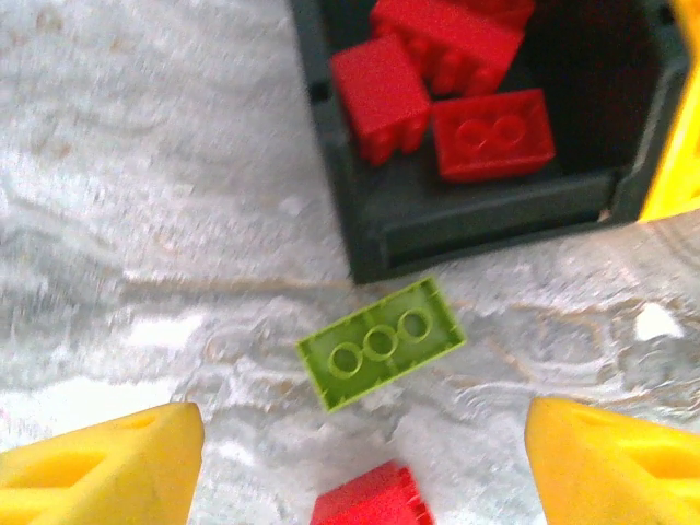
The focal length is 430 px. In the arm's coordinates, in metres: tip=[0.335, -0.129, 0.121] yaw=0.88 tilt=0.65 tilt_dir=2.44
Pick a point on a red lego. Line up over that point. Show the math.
Red lego: pixel (494, 136)
Going straight down, the gripper lands at: (361, 389)
Error right in the picture ≈ 0.060 m
Error up in the picture ≈ 0.107 m
Picture right, in the arm's axes = (cos(yaw), sin(yaw)) = (cos(0.88), sin(0.88)) = (0.637, 0.771)
Picture up, in the arm's axes = (-sin(yaw), cos(yaw)) = (-0.771, 0.637)
Move = error right · picture right + error up · picture up = 0.060 · (0.637, 0.771) + 0.107 · (-0.771, 0.637) = (-0.044, 0.114) m
New position = tip + move = (0.335, -0.129) + (-0.044, 0.114) = (0.291, -0.015) m
Distance to move = √((-0.044)² + 0.114²) = 0.122 m
Already lined up (within 0.02 m)? 0.122 ≥ 0.02, so no
